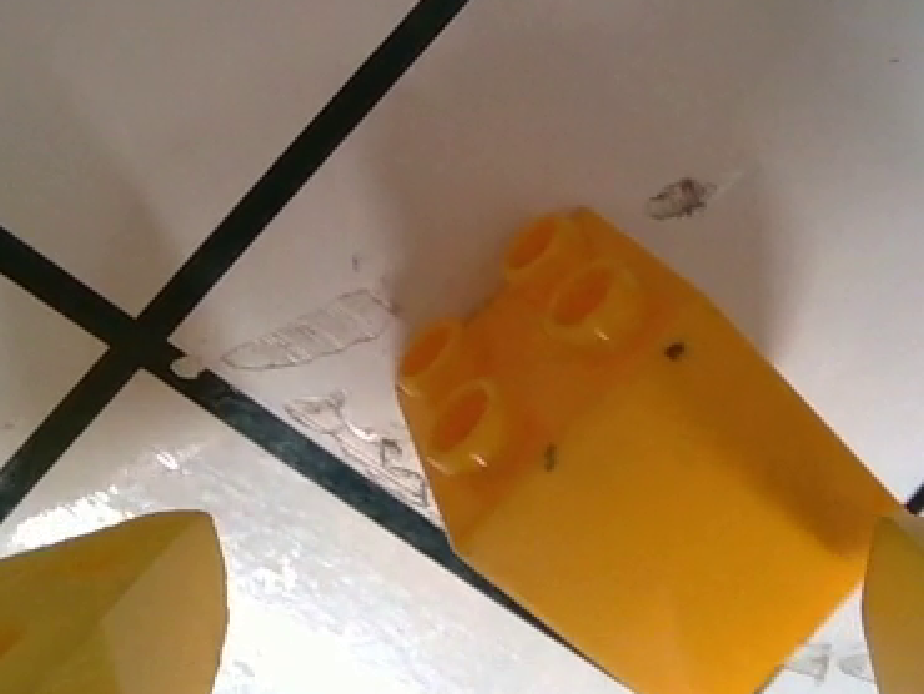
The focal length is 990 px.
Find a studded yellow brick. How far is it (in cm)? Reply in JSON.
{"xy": [630, 473], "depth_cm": 8.9}
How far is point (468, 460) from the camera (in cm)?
9.2
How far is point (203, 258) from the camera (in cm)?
10.4
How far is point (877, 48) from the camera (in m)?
0.121
